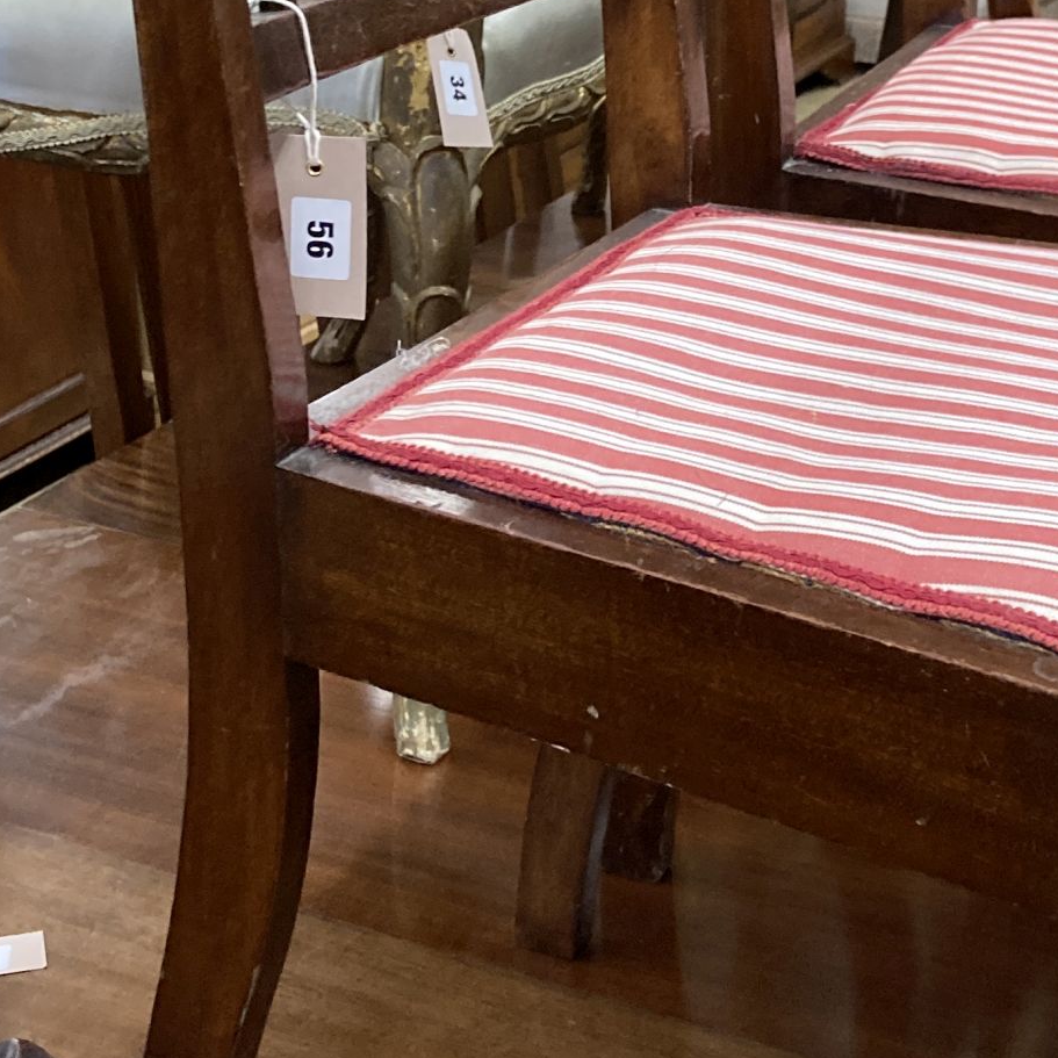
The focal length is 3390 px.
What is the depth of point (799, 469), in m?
1.010
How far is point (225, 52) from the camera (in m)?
1.031
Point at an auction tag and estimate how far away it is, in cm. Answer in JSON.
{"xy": [326, 223], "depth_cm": 113.5}
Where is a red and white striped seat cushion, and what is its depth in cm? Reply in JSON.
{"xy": [947, 424], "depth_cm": 102.9}
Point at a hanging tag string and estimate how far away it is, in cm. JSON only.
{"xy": [308, 65], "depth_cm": 106.6}
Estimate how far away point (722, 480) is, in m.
1.005
